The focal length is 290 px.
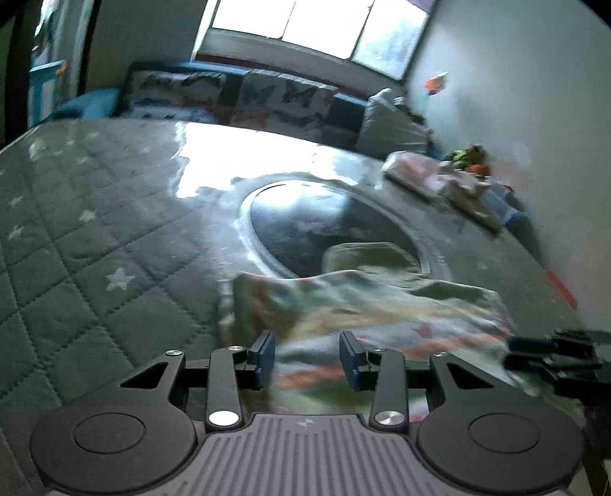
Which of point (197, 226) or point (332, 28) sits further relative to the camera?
point (332, 28)

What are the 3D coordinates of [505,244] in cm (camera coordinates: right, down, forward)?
(46.2, -5.5, 54.6)

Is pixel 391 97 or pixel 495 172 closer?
pixel 495 172

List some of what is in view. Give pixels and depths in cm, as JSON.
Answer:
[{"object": "grey quilted table cover", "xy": [96, 237], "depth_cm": 19.8}, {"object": "pale green garment", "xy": [374, 305], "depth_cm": 21.6}]

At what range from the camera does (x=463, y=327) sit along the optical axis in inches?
9.20

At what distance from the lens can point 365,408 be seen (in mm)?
151

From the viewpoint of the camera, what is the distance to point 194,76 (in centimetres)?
130.1

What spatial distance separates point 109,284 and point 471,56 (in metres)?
2.832

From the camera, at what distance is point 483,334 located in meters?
0.240

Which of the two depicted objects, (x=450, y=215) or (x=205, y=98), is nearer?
(x=450, y=215)

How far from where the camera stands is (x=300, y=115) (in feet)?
5.351

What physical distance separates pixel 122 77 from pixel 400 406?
212.2 centimetres

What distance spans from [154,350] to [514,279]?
544mm

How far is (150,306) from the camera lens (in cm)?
17.4

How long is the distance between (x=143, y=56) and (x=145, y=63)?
0.099 m

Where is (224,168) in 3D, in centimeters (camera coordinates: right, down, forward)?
(-11.6, -13.9, 36.5)

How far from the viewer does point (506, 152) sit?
1537 millimetres

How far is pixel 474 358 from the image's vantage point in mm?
206
